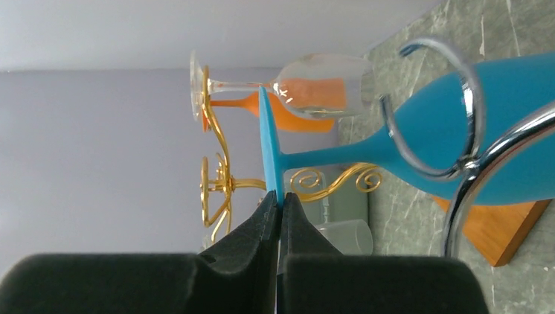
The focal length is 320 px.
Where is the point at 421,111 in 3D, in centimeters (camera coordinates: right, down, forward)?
(6.3, -2.0, 13.7)

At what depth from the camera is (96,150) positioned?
2.700ft

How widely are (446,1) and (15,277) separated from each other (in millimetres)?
541

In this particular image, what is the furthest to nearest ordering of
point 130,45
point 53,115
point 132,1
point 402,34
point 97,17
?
point 53,115 > point 130,45 > point 402,34 > point 97,17 > point 132,1

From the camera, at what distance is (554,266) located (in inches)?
12.26

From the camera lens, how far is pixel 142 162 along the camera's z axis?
83.8 cm

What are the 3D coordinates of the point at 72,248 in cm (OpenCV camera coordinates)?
(-51.6, 23.2, 83.7)

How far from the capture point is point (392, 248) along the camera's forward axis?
62.7cm

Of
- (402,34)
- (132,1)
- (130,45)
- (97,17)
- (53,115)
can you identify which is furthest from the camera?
(53,115)

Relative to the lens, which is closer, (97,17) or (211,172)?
(97,17)

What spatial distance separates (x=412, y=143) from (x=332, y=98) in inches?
8.84

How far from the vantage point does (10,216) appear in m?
0.815

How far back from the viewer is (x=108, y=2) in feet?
1.537

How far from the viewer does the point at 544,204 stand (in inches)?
12.30

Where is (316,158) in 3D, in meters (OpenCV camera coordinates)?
(0.017, 0.001, 0.142)

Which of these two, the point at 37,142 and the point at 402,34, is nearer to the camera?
the point at 402,34

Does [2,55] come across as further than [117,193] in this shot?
No

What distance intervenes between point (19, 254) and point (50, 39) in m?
0.557

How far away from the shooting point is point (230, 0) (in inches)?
18.58

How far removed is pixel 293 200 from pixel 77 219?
0.880 m

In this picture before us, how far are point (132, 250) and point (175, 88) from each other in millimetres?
432

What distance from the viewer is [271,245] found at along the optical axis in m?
0.084

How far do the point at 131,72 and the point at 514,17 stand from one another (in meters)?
0.790
